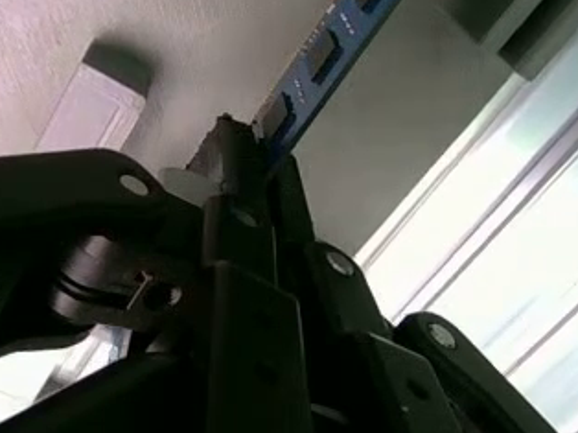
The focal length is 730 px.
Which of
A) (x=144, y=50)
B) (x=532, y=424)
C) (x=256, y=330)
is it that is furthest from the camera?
(x=144, y=50)

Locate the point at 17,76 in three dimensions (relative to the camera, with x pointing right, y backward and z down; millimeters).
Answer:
(-66, -171, -34)

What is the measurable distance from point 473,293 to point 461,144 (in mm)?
50

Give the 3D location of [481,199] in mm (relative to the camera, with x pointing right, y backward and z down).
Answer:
(52, -208, -4)

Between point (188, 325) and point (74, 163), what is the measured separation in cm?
3.2

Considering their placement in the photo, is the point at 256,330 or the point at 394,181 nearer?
the point at 256,330

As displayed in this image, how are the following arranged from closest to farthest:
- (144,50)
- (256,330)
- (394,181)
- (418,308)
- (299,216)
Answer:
(256,330), (299,216), (144,50), (394,181), (418,308)

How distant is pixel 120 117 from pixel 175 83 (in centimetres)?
1.8

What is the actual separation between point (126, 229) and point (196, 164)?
5.7cm

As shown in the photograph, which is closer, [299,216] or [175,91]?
[299,216]

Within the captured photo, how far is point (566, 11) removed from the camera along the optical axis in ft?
0.49

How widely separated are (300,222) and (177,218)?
0.096 feet

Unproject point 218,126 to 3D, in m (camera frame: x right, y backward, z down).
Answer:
(-0.015, -0.157, -0.019)

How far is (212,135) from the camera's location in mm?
156

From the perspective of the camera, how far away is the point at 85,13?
0.542 ft

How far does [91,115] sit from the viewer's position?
16.7cm

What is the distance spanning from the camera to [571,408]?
0.25m

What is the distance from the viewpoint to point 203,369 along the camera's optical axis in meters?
0.08

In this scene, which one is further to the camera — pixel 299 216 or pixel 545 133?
pixel 545 133

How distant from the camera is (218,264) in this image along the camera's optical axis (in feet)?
0.33

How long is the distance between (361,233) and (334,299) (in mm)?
88

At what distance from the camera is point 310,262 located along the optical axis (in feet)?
0.41

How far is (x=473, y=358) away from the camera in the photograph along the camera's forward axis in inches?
4.79
